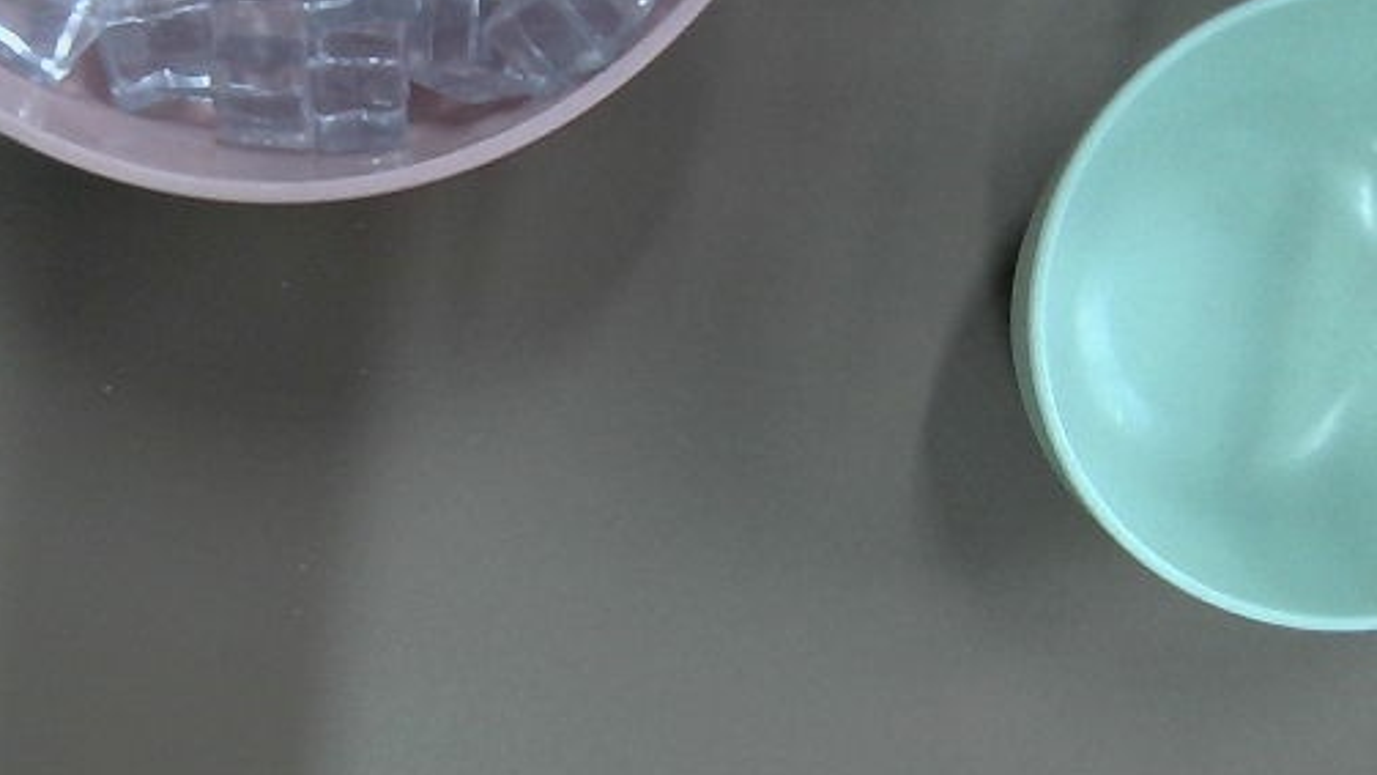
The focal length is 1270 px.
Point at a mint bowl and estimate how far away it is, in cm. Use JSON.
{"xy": [1238, 319], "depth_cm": 31.0}
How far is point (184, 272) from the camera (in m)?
0.317
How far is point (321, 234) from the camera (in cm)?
31.6
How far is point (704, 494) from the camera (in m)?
0.321
